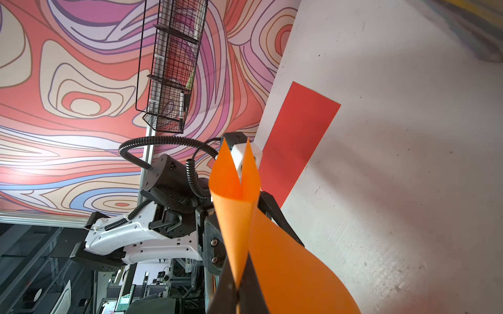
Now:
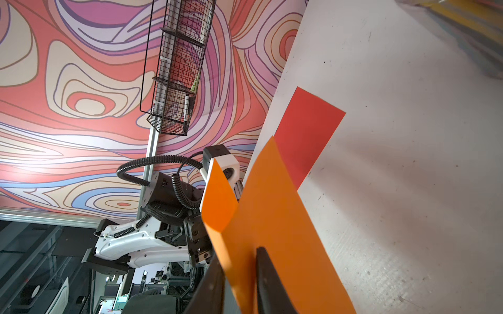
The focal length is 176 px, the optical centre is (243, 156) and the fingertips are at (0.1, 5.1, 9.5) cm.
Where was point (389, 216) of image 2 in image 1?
[386, 205]
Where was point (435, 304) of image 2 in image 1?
[431, 292]
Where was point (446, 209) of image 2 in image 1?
[442, 196]
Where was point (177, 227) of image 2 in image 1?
[174, 215]
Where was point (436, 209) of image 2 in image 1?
[431, 196]
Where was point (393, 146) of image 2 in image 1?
[388, 135]
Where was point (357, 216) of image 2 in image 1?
[354, 207]
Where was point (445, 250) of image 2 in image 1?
[440, 238]
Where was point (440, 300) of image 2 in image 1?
[436, 288]
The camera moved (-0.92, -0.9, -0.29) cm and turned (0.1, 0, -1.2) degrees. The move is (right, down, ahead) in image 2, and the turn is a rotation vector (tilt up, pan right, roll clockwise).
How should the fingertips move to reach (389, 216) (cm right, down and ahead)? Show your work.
In image 1: (386, 205)
Lens distortion: small
Corrected for the turn = (386, 205) rotated by (-0.1, 0, 1.2) degrees = (385, 208)
Shift in y = 208 - 216 = -8 px, too small to triangulate
Depth ≈ 23.2 cm
Right of the camera ≈ 19.4 cm
Down from the camera ≈ 7.3 cm
From the fingertips = (right, down, depth) - fingertips = (19.4, 7.3, 23.2) - (0.1, 5.1, 9.5) = (19.3, 2.2, 13.7) cm
Would the fingertips close on that exact spot? no
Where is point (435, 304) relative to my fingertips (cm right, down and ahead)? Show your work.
In image 1: (431, 292)
Lens distortion: small
Corrected for the turn = (431, 292) rotated by (-0.1, 0, 1.2) degrees = (428, 296)
Shift in y = 296 - 304 = -8 px, too small to triangulate
Depth ≈ 18.0 cm
Right of the camera ≈ 19.6 cm
Down from the camera ≈ 14.1 cm
From the fingertips = (right, down, depth) - fingertips = (19.6, 14.1, 18.0) - (0.1, 5.1, 9.5) = (19.5, 9.0, 8.5) cm
Would the fingertips close on that exact spot? no
